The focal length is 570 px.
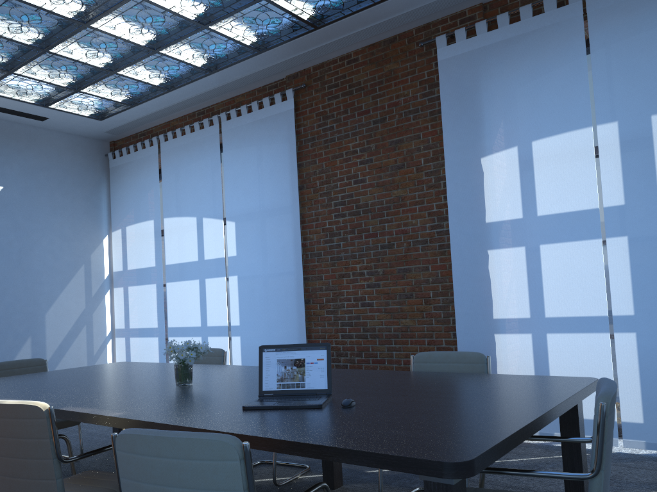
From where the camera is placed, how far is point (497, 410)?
238 centimetres

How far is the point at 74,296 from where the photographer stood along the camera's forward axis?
327 inches

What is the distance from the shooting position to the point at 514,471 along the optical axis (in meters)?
2.11

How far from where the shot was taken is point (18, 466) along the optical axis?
2663 mm

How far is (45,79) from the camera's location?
649 centimetres

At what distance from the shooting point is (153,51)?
593cm

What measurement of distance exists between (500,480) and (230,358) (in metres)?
4.75

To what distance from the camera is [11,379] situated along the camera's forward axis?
4657 mm

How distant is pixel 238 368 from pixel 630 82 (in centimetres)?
382

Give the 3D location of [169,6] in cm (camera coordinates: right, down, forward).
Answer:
(-143, -235, 508)

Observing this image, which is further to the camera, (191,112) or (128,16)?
(191,112)

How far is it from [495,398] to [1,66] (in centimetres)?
617

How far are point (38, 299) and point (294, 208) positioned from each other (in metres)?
4.02

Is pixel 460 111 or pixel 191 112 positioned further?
pixel 191 112

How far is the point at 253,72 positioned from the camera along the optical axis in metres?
6.56

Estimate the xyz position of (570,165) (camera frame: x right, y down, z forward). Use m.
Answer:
(2.01, -0.86, 4.72)

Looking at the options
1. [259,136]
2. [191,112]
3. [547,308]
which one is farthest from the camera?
[191,112]

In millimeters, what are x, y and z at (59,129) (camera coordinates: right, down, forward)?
(-3880, -2015, 8196)

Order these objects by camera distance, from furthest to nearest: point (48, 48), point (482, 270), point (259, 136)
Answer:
point (259, 136) > point (48, 48) > point (482, 270)

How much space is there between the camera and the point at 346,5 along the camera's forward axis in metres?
5.23

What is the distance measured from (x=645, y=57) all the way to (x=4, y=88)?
6.67 meters

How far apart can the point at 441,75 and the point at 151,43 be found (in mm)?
2918
